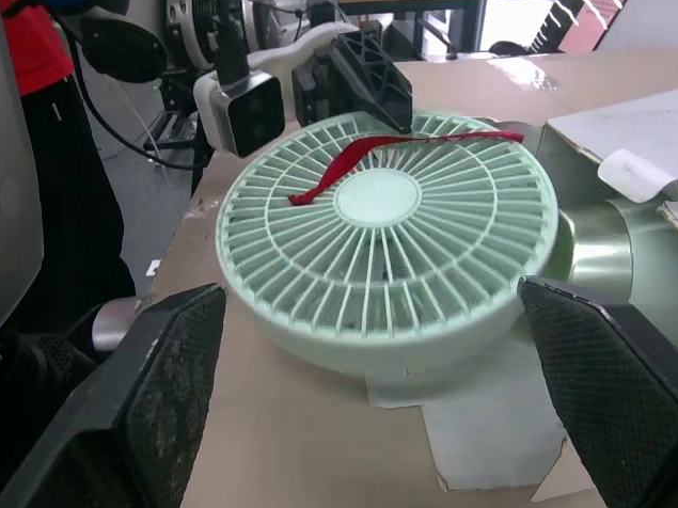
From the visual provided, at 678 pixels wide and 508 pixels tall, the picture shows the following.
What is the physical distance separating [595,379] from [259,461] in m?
0.134

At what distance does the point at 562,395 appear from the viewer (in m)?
0.082

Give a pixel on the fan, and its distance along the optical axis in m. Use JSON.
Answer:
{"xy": [389, 236], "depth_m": 0.165}

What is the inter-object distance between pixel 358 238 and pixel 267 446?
0.092 metres

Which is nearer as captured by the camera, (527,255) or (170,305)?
(170,305)

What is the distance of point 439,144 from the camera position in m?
0.198

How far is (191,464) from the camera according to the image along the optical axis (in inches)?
2.91

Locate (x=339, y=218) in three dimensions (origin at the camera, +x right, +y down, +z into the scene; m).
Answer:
(0.000, -0.015, 0.177)

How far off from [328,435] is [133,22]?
0.252 metres

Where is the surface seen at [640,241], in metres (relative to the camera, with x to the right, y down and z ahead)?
(0.113, -0.005, 0.157)

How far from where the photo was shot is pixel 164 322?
0.071 metres

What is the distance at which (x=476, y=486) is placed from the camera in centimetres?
15.6

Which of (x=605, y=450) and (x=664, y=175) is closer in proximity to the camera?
(x=605, y=450)

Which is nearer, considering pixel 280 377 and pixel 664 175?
pixel 664 175

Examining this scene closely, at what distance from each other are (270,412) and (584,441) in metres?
0.135

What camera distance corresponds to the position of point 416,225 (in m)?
0.165

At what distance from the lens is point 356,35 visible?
23.0 centimetres

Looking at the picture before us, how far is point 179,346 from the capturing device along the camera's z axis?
7.2 cm
